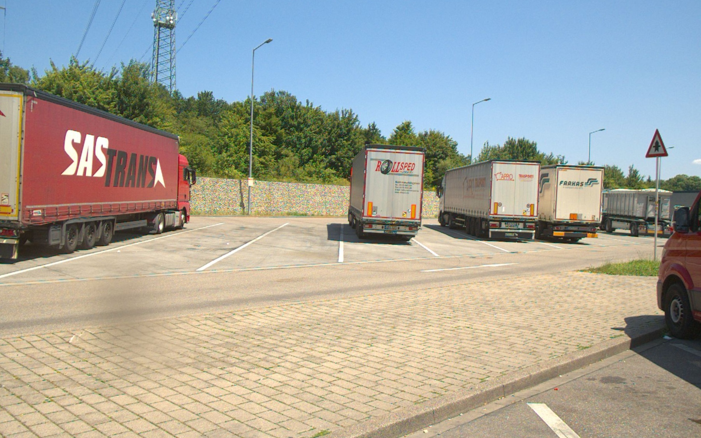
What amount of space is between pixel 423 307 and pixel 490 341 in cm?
229

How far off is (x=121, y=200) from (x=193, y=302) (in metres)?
12.4

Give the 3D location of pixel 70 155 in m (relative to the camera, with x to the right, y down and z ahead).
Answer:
(-7.61, -1.65, 17.11)

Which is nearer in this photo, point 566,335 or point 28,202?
point 566,335

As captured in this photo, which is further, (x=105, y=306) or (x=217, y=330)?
(x=105, y=306)

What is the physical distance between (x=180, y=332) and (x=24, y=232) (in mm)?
11183

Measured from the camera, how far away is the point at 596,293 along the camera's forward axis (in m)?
11.3

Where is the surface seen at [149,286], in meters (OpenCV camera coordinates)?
(-3.88, 1.24, 12.17)

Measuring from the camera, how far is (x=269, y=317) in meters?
8.03

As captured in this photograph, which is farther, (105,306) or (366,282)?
(366,282)

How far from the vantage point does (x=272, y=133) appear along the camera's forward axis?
56.0 m

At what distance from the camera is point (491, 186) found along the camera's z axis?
32.1 m

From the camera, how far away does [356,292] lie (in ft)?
37.7

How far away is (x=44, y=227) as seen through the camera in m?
16.3

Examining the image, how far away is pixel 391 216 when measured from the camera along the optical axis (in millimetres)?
26683

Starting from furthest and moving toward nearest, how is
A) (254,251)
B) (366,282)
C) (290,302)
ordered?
(254,251)
(366,282)
(290,302)

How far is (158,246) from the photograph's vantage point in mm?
21004

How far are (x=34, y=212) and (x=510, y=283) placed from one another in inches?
443

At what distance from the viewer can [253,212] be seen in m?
48.6

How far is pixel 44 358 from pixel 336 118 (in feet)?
184

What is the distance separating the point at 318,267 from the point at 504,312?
330 inches

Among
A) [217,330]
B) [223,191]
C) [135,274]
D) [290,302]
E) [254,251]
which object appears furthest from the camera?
[223,191]

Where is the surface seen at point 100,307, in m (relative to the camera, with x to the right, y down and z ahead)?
(-3.75, 1.25, 9.44)
